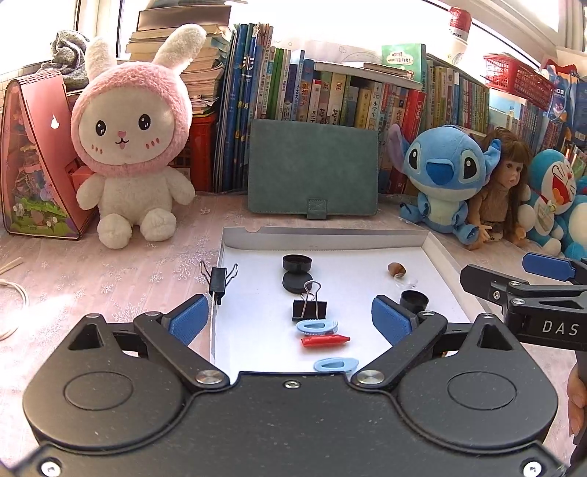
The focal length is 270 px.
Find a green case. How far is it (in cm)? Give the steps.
Location: (313, 169)
Endpoints: (310, 218), (316, 123)
Apparent size = sqrt((316 - 310)**2 + (218 - 123)**2) = 95 px
Real size ~ 15.7 cm
Depth = focal length * real size / apparent size = 270 * 15.7 / 95 = 44.6 cm
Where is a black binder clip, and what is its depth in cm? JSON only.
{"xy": [309, 309], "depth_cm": 26.7}
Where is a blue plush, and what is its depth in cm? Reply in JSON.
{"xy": [446, 176], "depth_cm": 37.6}
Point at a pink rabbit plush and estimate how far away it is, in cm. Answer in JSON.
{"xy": [132, 147], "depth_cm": 27.4}
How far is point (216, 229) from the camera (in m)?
0.378
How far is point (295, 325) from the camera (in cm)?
26.1
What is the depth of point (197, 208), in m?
0.417
